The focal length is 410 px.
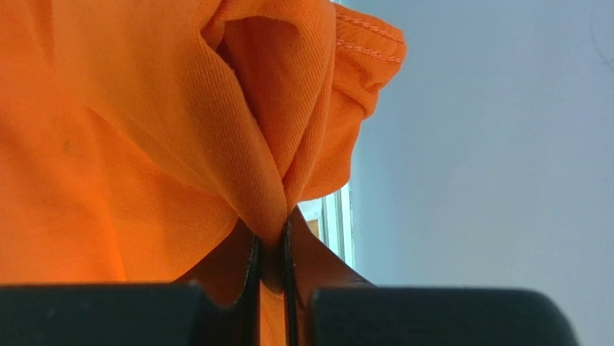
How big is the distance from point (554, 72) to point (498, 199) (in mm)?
88

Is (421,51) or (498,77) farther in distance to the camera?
(421,51)

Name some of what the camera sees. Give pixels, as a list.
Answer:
- orange t-shirt [161, 114]

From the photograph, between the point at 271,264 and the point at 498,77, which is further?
the point at 498,77

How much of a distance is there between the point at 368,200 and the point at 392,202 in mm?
28

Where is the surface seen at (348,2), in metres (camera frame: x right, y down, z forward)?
(0.035, -0.146, 0.350)

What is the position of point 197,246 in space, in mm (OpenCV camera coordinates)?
(-43, 29, 163)

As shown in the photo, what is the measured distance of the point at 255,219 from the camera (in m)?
0.110

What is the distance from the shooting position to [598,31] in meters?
0.213

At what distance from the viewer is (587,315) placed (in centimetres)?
25.4

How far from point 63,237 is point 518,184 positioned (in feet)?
0.873

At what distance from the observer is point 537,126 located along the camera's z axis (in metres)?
0.250

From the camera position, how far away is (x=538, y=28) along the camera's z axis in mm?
236

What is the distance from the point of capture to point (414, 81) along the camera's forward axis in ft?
1.035

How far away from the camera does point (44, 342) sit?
0.098ft

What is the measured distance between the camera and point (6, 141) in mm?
187

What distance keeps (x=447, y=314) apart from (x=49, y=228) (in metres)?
0.220

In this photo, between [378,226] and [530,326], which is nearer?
[530,326]
